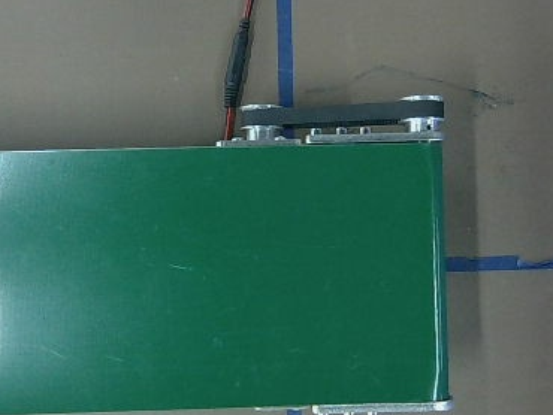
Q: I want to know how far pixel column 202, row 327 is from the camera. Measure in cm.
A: 39.9 centimetres
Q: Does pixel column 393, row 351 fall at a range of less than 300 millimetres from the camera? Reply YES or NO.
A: NO
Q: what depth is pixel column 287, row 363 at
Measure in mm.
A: 397 millimetres
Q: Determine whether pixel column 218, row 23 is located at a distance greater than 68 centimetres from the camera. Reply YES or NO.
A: NO
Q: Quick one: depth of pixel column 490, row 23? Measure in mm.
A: 467 millimetres
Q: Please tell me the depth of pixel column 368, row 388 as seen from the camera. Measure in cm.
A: 39.5 centimetres
